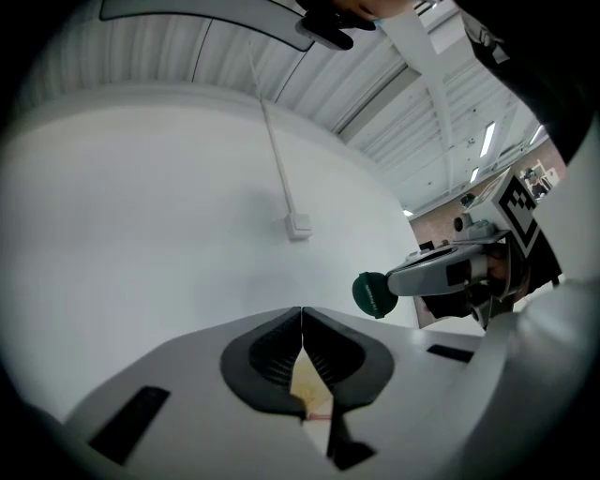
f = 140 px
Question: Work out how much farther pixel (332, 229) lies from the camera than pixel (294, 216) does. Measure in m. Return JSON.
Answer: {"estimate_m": 0.150}

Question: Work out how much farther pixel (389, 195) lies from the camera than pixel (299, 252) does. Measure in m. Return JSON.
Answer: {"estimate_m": 1.043}

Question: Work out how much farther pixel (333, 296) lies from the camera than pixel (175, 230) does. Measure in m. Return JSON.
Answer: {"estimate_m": 0.197}

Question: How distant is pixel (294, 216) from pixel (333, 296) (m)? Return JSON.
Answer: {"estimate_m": 0.325}

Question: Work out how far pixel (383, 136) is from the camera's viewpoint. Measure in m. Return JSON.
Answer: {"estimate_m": 1.399}

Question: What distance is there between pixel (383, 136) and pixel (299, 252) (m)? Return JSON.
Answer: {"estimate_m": 1.921}

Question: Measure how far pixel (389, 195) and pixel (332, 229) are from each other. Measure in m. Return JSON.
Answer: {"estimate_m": 1.382}

